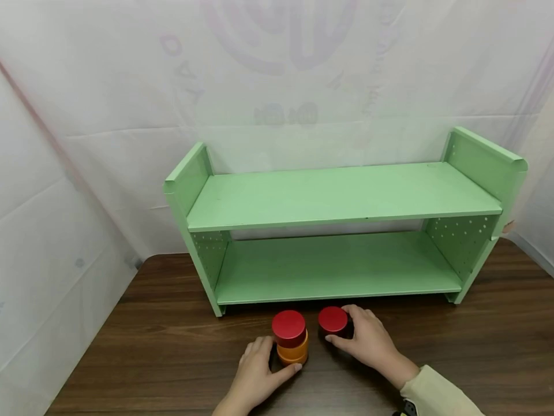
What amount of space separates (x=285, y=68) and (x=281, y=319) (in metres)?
0.444

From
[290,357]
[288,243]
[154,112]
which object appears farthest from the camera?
[288,243]

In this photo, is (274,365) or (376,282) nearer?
(274,365)

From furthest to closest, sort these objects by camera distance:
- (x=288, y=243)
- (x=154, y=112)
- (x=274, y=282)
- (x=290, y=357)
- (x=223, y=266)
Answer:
(x=288, y=243), (x=223, y=266), (x=274, y=282), (x=154, y=112), (x=290, y=357)

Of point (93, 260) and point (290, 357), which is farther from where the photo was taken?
point (93, 260)

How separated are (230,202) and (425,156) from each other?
41.7cm

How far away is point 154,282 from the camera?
0.700 m

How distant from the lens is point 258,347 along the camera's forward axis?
467mm

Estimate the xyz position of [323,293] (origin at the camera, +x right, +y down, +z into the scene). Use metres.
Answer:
(0.093, 0.185, 0.529)

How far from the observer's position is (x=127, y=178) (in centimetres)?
61.3

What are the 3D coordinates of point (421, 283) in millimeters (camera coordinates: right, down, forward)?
(287, 167, 523)

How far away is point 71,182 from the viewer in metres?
0.544

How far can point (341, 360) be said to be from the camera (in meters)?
0.479

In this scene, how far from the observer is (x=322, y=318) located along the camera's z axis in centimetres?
49.0

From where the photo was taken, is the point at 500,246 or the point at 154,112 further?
the point at 500,246

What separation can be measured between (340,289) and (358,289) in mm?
36

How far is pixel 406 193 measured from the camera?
454 mm

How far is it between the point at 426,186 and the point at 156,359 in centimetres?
60.6

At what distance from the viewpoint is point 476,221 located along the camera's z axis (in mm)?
474

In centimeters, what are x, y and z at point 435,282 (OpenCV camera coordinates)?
(31.6, 16.5, 52.1)

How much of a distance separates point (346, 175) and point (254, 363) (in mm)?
397

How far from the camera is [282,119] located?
1.621ft

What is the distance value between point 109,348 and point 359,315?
48.2 cm
